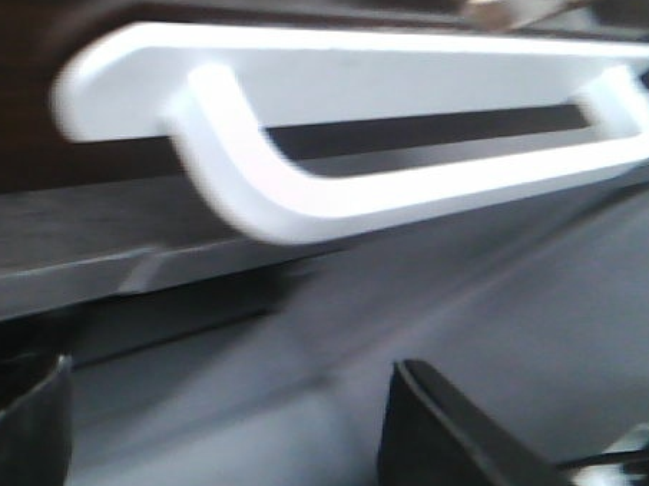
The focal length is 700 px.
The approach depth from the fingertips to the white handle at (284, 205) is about 1 cm.
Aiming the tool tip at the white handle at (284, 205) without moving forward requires 1 cm right and 3 cm up.
